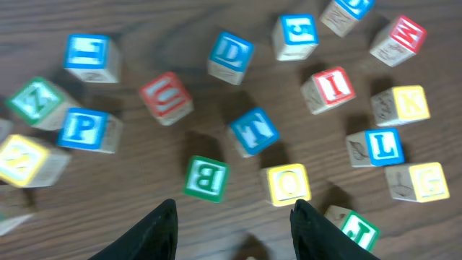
Input: To place a cup beside the green-topped block at 207,170 on the side away from the yellow-faced block at 286,177, should it go left or right of the green-topped block at 207,170 in the image?
Output: Left
Input: If the image were flipped vertically, which would be further left, the yellow-faced block at 286,177 or the green-topped block at 207,170?
Output: The green-topped block
Input: Where should a robot be, right or left of the pale wooden cube at 416,180, to push it away from the side edge of the picture it's nearest?
Output: Right
